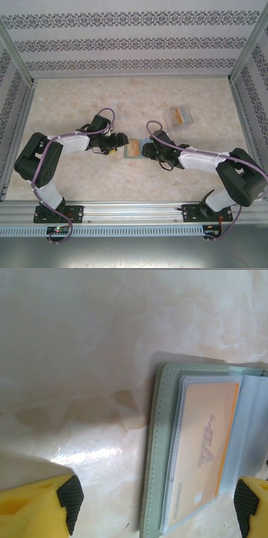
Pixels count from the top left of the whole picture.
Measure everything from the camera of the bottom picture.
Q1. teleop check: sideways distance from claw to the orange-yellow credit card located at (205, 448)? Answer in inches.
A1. 1.2 inches right

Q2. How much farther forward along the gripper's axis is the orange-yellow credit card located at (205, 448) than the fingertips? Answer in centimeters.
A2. 4.1 centimeters

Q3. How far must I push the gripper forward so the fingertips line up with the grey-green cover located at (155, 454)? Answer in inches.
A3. 0.8 inches

